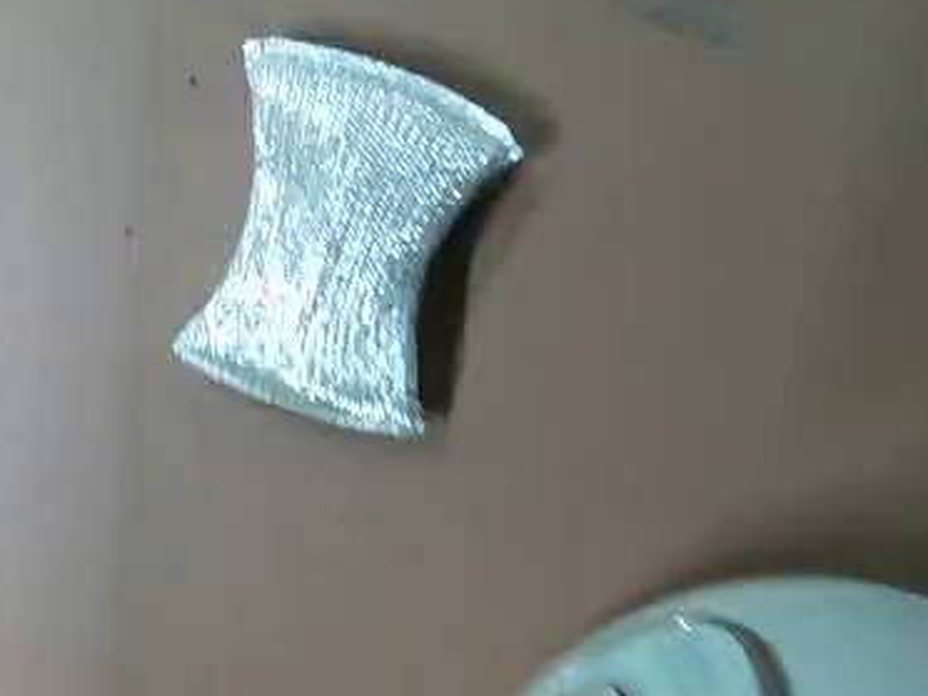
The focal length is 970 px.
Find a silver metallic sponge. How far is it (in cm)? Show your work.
Position in the image: (345, 243)
Edges: (302, 415), (394, 63)
Size in the image = sqrt((394 - 302)^2 + (415 - 63)^2) = 364 px
Actual size ≈ 12.2 cm
Depth = focal length * actual size / size in the image = 970 * 12.2 / 364 = 32.5 cm
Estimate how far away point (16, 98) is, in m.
0.331
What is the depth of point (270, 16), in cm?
31.7
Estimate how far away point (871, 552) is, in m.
0.365
